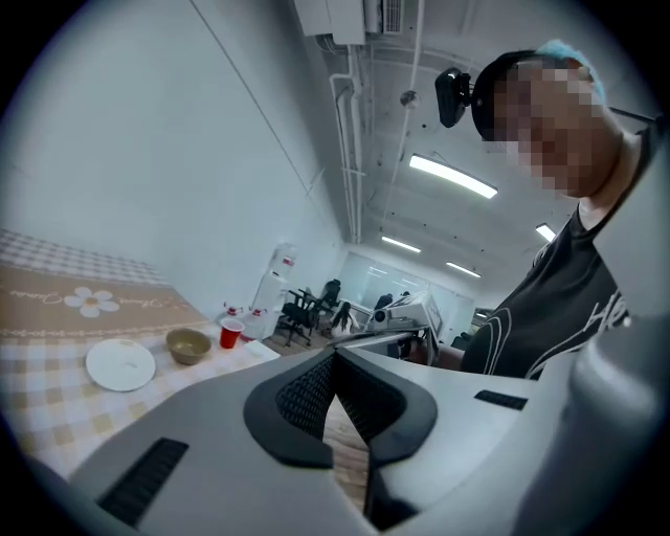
[request] When you look at this photo, can you tell me which of the two, pixel x=434, y=265 or pixel x=449, y=178, is positioned farther away from the camera that took it? Tell me briefly.
[reply] It's pixel x=434, y=265.
[request] Tell me if pixel x=205, y=266 is nearer to the camera than 3 m.
[reply] yes
[request] Calculate the distance from pixel x=348, y=293 to pixel x=417, y=217. Tell me briefly.
[reply] It's about 2.99 m.
[request] Looking at this photo, what's the depth of pixel x=417, y=217? Tell me briefly.
[reply] 3.98 m from the camera.
[request] What is the distance between the camera and pixel x=348, y=293? Tell me briefly.
[reply] I'd estimate 4.76 m.
[request] Which sits in front relative to the camera, pixel x=431, y=262 or pixel x=278, y=335? Tell me briefly.
[reply] It's pixel x=278, y=335.
[request] From pixel x=434, y=265, how far is pixel x=278, y=335? Tell me briefly.
[reply] approx 4.80 m
